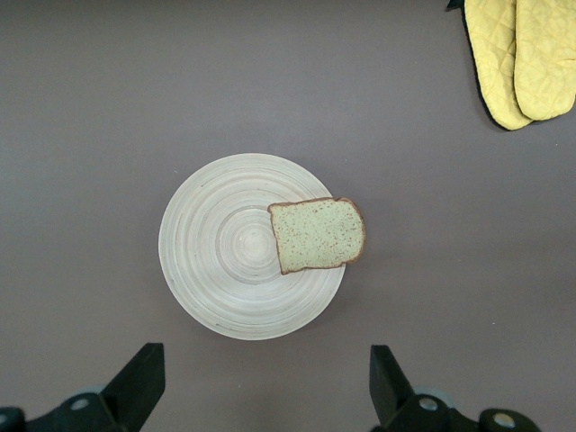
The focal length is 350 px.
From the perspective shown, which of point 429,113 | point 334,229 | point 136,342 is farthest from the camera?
point 136,342

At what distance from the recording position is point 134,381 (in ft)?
0.400

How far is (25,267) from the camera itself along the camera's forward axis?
0.588 metres

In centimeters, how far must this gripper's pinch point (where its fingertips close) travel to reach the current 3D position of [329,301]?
40.3

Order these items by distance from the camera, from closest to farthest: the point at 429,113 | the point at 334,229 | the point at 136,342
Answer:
the point at 334,229 < the point at 429,113 < the point at 136,342

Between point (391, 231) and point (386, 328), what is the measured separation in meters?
0.169

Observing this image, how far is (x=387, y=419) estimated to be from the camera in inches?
4.63

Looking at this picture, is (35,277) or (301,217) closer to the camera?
(301,217)

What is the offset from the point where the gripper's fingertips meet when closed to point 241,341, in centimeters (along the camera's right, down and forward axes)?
(-7.5, 14.9, 44.2)

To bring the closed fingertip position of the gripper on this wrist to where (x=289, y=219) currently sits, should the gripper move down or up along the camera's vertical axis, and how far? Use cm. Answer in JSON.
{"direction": "up", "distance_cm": 6.4}

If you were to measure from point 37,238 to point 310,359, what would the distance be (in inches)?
20.09

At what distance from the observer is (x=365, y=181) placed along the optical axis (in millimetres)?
577

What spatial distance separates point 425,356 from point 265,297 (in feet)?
0.990

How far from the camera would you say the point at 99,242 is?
0.585m

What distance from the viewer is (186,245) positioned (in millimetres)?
566

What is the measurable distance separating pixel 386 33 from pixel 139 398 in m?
0.596

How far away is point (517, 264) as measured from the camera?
0.590 metres

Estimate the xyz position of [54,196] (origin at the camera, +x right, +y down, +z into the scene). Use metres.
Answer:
(-0.393, -0.039, 0.576)

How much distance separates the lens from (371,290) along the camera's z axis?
59.7 centimetres

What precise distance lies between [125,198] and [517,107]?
657 mm

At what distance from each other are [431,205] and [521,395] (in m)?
0.383

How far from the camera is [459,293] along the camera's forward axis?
23.48 inches

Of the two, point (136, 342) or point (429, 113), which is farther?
point (136, 342)

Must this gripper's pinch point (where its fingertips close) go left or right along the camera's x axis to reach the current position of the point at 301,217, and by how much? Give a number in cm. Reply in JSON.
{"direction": "right", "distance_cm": 2.6}

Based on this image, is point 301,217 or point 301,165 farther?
point 301,165

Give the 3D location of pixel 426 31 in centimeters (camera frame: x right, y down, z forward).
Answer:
(21.6, -30.0, 55.2)

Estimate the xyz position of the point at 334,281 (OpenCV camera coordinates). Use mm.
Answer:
(69, 97, 554)
